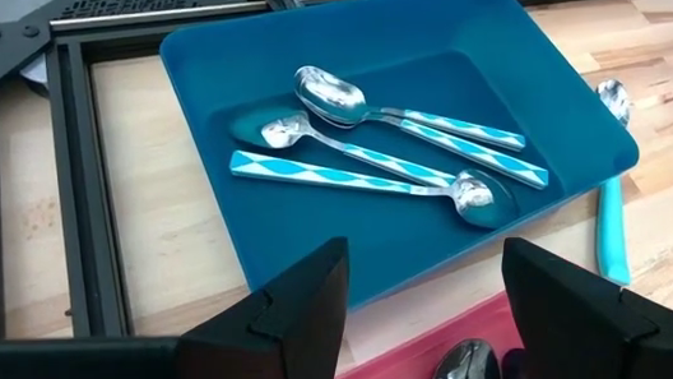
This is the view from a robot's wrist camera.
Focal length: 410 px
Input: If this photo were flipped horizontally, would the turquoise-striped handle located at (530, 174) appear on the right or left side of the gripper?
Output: left
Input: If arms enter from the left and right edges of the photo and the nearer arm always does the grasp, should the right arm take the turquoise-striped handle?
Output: yes
